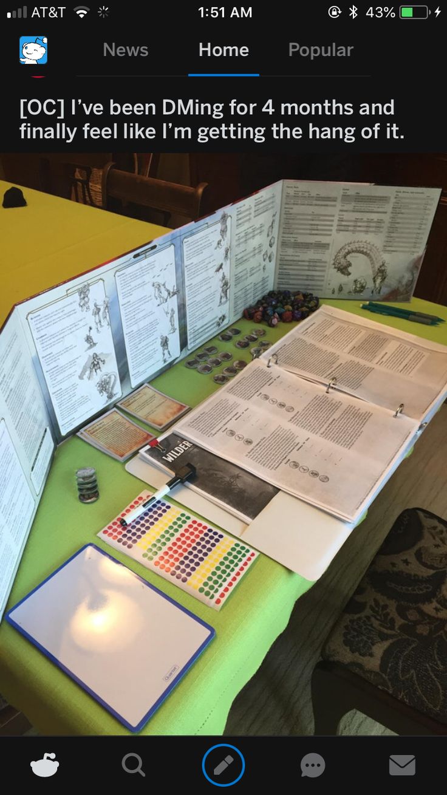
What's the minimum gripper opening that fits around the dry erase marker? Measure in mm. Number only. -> 11
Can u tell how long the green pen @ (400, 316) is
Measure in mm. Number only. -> 137
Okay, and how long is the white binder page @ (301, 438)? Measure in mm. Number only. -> 270
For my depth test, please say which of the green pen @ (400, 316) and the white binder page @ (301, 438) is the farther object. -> green pen
